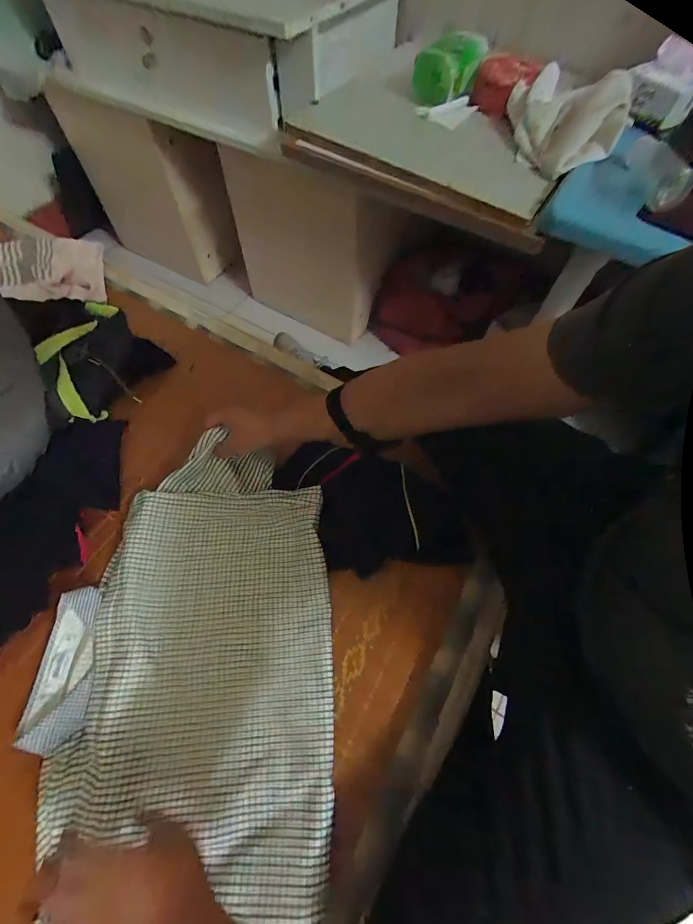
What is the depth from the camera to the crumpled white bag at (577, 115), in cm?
63.8
